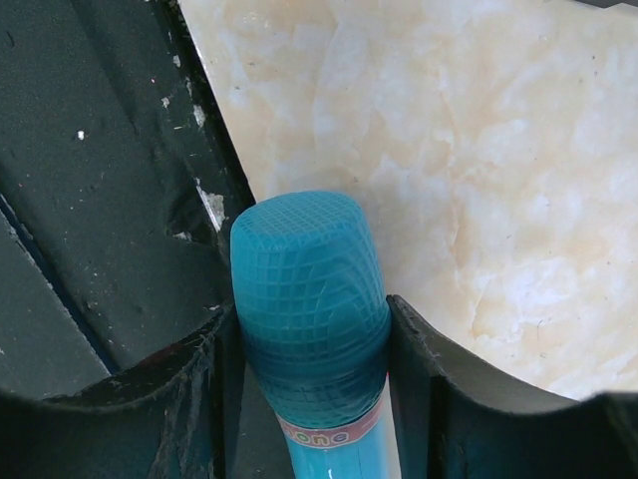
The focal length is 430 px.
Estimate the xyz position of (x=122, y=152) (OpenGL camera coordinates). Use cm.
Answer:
(-5.6, 2.5, -12.4)

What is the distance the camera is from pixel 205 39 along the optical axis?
12.0 cm

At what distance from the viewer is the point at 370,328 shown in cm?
11.6

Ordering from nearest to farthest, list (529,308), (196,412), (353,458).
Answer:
(196,412) < (353,458) < (529,308)

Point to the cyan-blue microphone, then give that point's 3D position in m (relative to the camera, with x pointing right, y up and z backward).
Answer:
(311, 269), at (-0.002, -0.007, -0.106)

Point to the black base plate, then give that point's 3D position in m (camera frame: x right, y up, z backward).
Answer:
(57,200), at (-0.075, 0.011, -0.125)

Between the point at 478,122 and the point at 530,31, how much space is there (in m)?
0.03

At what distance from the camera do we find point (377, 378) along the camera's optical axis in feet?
0.41

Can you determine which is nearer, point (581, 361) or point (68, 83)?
point (68, 83)

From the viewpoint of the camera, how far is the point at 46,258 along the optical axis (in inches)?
5.05

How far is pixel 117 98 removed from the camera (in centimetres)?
11.9

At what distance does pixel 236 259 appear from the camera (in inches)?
4.52

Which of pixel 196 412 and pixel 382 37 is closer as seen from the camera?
pixel 196 412

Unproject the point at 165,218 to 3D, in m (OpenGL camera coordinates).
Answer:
(-0.047, 0.007, -0.133)

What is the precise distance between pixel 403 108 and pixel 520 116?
44 millimetres

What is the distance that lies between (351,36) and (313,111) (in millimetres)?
24

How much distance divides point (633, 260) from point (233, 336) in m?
0.17

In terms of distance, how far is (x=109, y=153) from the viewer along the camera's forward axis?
4.86 inches

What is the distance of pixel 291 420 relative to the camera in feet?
0.41
